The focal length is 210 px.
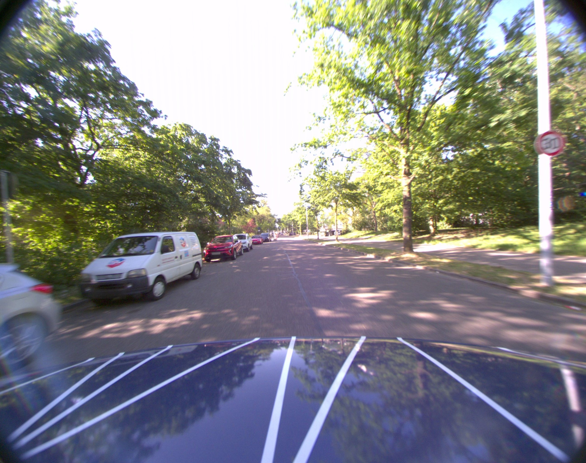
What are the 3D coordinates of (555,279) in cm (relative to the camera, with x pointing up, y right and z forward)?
(-130, 746, 587)

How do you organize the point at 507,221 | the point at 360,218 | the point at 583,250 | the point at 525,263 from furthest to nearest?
1. the point at 360,218
2. the point at 507,221
3. the point at 583,250
4. the point at 525,263

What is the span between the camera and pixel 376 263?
10.3m

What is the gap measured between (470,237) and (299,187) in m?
13.8

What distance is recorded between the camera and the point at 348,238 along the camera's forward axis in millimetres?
33261

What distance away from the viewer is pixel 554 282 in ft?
18.3

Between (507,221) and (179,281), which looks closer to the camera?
(179,281)

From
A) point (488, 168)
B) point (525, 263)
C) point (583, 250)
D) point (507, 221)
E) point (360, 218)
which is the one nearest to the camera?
point (525, 263)

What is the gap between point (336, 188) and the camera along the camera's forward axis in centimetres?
2068

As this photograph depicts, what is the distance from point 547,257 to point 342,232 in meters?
36.5

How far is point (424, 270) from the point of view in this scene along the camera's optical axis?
25.5ft

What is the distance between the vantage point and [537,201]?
1548 cm

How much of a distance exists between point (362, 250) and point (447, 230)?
53.6 feet

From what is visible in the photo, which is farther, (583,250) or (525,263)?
(583,250)

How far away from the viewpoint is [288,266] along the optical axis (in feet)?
32.5

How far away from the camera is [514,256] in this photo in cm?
968

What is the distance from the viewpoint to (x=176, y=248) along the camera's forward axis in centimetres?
641

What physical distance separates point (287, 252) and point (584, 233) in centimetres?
1649

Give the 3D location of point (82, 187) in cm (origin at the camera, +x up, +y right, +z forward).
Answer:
(214, -980, 953)

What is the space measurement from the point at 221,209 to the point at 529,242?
736 inches

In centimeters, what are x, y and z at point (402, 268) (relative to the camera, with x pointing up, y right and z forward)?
(-146, 451, 858)

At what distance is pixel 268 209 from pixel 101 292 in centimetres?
6023
